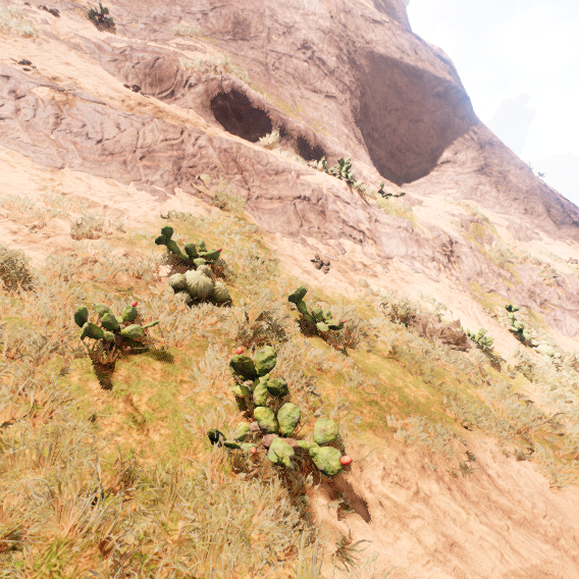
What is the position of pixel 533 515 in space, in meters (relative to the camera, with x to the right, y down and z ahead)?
(1.80, 1.68, 2.42)

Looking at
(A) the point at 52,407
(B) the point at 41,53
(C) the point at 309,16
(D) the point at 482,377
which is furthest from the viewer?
(C) the point at 309,16

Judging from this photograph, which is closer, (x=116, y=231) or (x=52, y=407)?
(x=52, y=407)

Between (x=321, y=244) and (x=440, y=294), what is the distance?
9.97 ft

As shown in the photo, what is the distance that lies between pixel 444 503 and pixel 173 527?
5.87 ft

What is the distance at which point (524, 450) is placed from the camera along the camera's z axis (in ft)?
10.6

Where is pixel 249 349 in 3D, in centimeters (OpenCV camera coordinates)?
(-38, 56, 297)

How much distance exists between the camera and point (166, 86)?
8274 millimetres

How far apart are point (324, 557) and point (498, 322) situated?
781 cm

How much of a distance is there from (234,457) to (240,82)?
31.2ft

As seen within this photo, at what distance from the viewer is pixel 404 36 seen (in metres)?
16.9

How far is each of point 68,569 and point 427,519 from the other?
193cm

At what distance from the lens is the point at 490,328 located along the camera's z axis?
7105 mm

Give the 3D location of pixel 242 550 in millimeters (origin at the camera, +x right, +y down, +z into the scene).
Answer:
(-204, 1117, 1338)

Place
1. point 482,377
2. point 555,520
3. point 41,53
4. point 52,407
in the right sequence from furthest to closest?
point 41,53
point 482,377
point 555,520
point 52,407

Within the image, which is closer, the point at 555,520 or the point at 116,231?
the point at 555,520

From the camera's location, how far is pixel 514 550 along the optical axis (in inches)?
80.9

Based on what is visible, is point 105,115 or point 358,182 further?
point 358,182

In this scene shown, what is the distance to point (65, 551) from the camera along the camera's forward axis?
1.16 metres

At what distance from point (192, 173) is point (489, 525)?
623cm

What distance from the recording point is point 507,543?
6.77ft

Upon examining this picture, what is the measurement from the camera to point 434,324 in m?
5.39

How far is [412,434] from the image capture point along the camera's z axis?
2.49m
